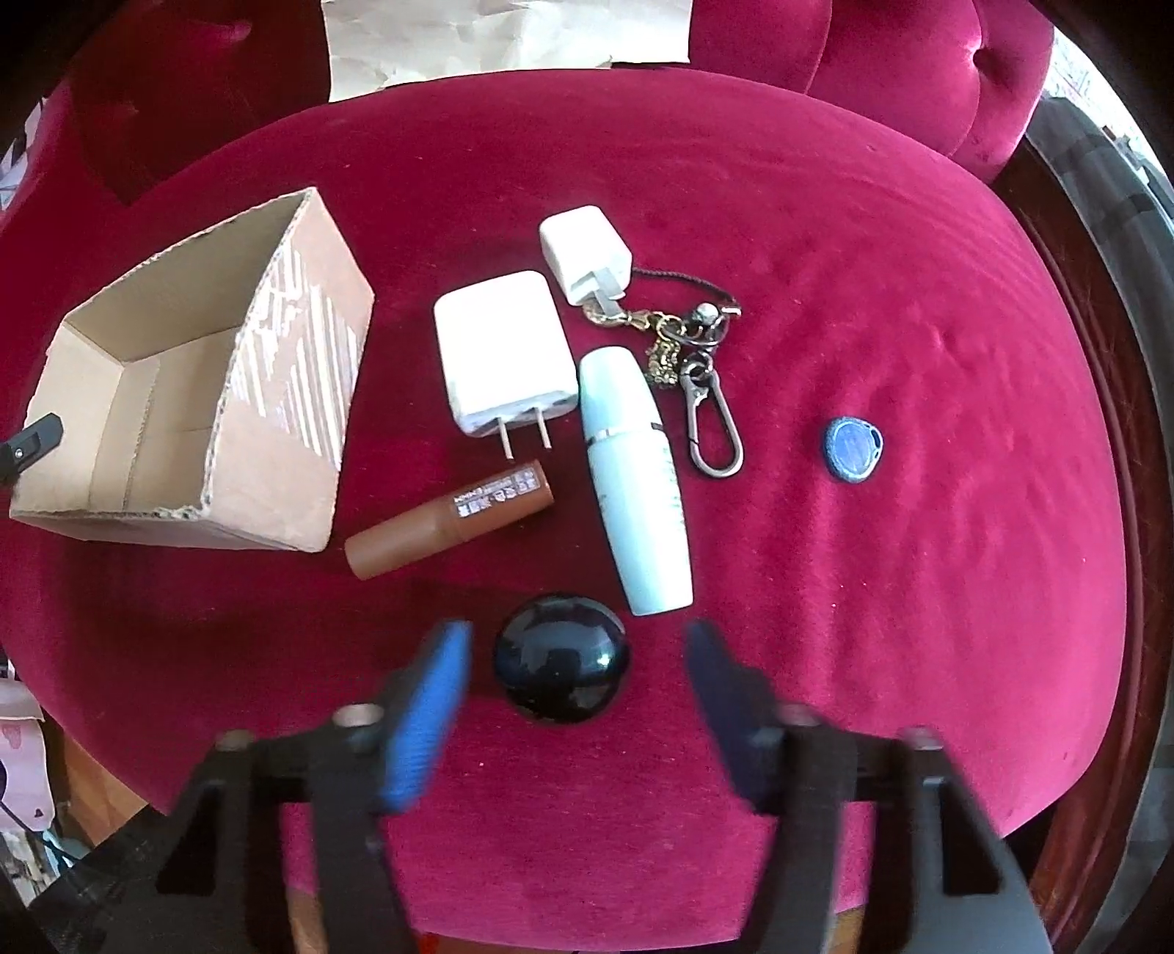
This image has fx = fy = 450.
Looking from the bottom of the picture upward, is the small charger near <585, 254> seen later than the blue tag near <850, 448>?
yes
If the image's left-right axis were reversed, which side of the blue tag near <850, 448> would the pale bottle near <638, 485> be on: right or left?
right
After turning the picture upside down, would the small charger near <585, 254> end up nearer the top edge than the pale bottle near <638, 485>?
no
Suppose a toss meant for the brown tube near <448, 528> hit the blue tag near <850, 448> instead. Did it go wide to the right or left of the target, as seen by the camera?
right
